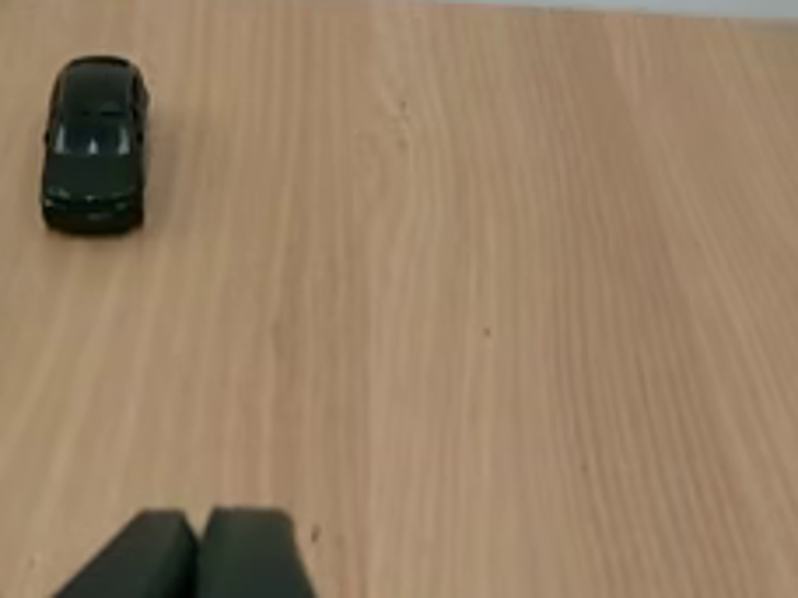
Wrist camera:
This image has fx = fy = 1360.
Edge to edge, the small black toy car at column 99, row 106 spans three centimetres.
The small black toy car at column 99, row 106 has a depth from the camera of thirty-eight centimetres.
